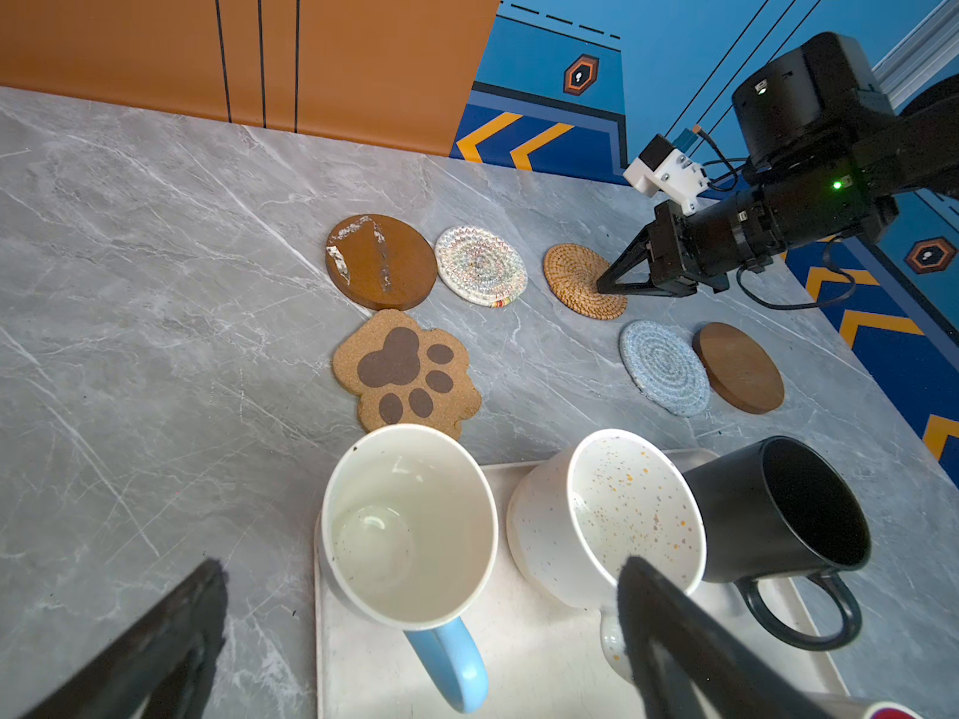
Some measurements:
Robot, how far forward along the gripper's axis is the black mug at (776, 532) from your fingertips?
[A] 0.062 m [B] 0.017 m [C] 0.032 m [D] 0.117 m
[D] 0.117 m
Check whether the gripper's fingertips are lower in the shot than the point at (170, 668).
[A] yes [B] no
[B] no
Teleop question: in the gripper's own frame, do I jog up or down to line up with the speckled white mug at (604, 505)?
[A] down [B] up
[A] down
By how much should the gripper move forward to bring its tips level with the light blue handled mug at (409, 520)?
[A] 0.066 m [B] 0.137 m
[B] 0.137 m
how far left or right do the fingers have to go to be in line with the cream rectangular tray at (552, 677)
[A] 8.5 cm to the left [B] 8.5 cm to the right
[B] 8.5 cm to the right
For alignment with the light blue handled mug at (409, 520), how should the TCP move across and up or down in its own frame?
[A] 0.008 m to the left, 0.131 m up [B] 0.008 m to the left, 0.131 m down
[B] 0.008 m to the left, 0.131 m down
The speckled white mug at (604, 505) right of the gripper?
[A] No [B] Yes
[B] Yes
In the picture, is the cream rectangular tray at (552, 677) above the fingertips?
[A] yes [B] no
[B] no
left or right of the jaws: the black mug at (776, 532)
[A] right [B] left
[A] right
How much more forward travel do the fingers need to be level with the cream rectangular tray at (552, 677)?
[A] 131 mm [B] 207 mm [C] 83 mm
[C] 83 mm
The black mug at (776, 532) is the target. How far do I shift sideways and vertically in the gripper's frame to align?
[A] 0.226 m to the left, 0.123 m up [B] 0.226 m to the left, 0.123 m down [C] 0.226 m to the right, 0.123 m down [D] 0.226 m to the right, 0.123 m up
[C] 0.226 m to the right, 0.123 m down
